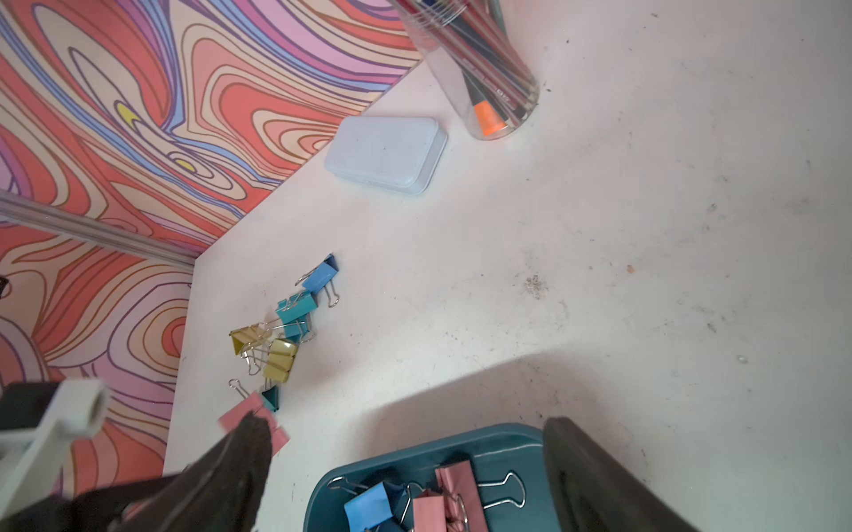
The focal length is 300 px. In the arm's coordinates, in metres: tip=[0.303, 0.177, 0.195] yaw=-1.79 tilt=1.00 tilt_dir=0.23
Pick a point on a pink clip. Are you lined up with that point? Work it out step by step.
Pink clip: at (457, 483)
Where the gripper would land, going straight down: (522, 418)
Gap right in the image ≈ -0.069 m
Gap up in the image ≈ -0.048 m
Image right, in the arm's axes = (cos(yaw), sin(yaw)) = (cos(-1.79), sin(-1.79)) = (-0.217, -0.976)
Image up, in the arm's axes = (-sin(yaw), cos(yaw)) = (0.976, -0.217)
Move = gap right * image right + gap up * image up = -0.069 * (-0.217, -0.976) + (-0.048) * (0.976, -0.217) = (-0.032, 0.078) m
New position = tip + move = (0.303, 0.177) + (-0.032, 0.078) = (0.271, 0.255) m
Length of the move = sqrt((-0.032)^2 + 0.078^2) = 0.084 m
Lined up (within 0.02 m)? 0.084 >= 0.02, so no
